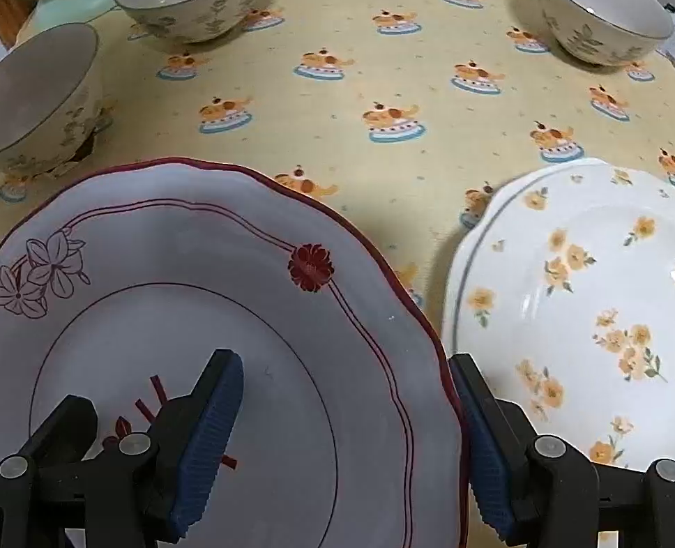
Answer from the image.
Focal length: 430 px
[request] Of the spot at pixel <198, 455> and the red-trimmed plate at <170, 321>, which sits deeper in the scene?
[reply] the red-trimmed plate at <170, 321>
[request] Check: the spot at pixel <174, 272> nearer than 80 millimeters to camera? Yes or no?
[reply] no
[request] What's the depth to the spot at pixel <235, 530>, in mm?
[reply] 113 millimeters
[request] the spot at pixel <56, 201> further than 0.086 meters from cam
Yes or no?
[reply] yes
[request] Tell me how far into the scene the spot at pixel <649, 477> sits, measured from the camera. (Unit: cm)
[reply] 6.2 centimeters
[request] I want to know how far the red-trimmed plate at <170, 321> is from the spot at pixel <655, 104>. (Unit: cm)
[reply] 40.0 centimeters
